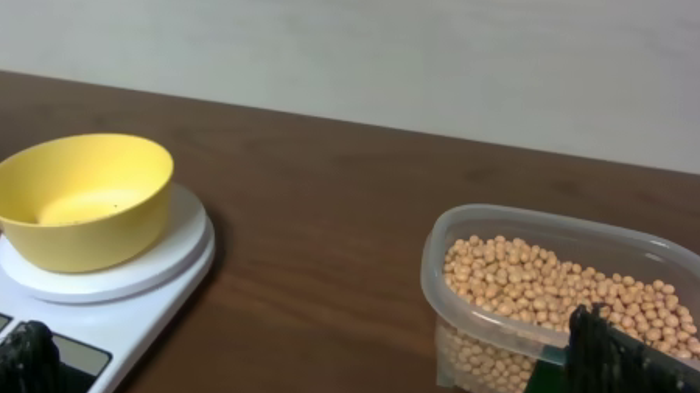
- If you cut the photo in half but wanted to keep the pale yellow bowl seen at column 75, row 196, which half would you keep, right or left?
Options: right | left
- left
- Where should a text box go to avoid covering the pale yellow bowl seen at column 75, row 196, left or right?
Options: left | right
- right
